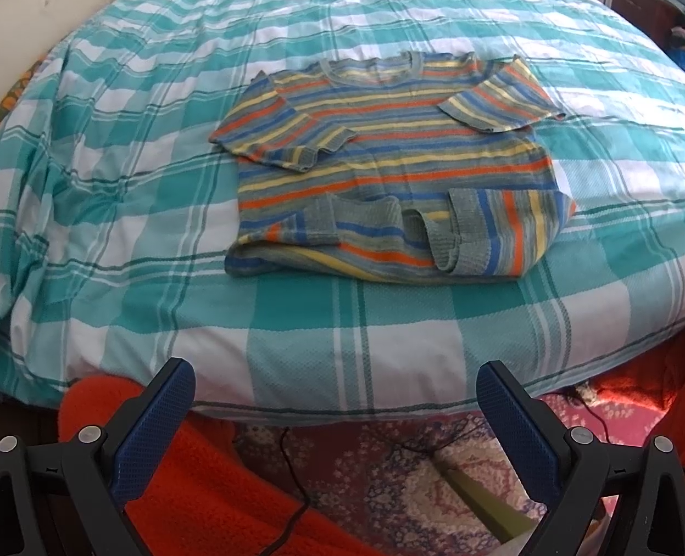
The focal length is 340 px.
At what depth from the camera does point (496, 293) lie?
26.4cm

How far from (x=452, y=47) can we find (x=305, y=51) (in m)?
0.27

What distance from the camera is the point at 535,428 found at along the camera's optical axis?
69mm

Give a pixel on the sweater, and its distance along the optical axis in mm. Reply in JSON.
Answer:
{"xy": [393, 177], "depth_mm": 338}

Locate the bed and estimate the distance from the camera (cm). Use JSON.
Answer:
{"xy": [393, 358], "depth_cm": 24.8}

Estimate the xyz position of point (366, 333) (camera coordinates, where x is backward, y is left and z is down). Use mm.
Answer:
(-261, -19, 43)

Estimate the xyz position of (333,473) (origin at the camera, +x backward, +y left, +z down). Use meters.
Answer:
(-0.609, 0.017, 0.402)

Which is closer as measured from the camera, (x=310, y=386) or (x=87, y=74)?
(x=310, y=386)

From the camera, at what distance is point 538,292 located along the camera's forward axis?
254 mm

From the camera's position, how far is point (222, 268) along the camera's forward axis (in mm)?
318

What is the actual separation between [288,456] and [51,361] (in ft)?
1.65

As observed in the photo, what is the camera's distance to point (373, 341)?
256 mm

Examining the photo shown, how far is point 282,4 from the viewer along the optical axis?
0.67 meters

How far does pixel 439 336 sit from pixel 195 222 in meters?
0.29

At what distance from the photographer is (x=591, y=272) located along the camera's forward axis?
25.0cm

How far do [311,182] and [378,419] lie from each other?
245mm

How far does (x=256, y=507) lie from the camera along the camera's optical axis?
0.616ft

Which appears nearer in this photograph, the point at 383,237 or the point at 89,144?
the point at 383,237

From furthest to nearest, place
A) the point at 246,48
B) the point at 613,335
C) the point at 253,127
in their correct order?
the point at 246,48, the point at 253,127, the point at 613,335
